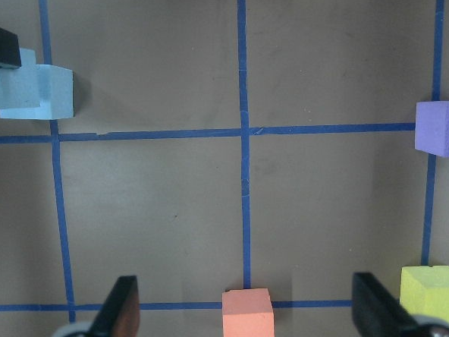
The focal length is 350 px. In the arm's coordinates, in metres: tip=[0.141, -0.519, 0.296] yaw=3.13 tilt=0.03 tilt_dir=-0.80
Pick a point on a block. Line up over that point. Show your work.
Block: at (248, 317)
Going straight down, the gripper lands at: (232, 180)
Gap right in the picture ≈ 0.015 m
Gap up in the picture ≈ -0.156 m
Picture right, in the arm's axes = (cos(yaw), sin(yaw)) = (cos(3.13), sin(3.13)) = (-1.000, 0.012)
Picture up, in the arm's axes = (-sin(yaw), cos(yaw)) = (-0.012, -1.000)
Move = gap right · picture right + gap up · picture up = 0.015 · (-1.000, 0.012) + (-0.156) · (-0.012, -1.000) = (-0.013, 0.156) m
New position = tip + move = (0.141, -0.519) + (-0.013, 0.156) = (0.128, -0.363) m
Distance to move = √((-0.013)² + 0.156²) = 0.157 m
Lined up before moving (within 0.02 m)? 0.157 ≥ 0.02, so no
